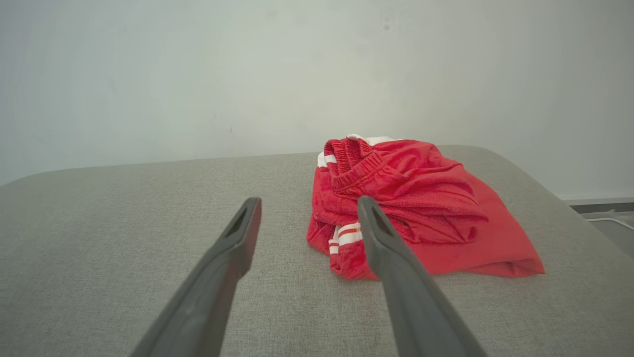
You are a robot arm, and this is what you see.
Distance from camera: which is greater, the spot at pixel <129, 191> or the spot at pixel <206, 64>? The spot at pixel <206, 64>.
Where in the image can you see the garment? <421, 208>
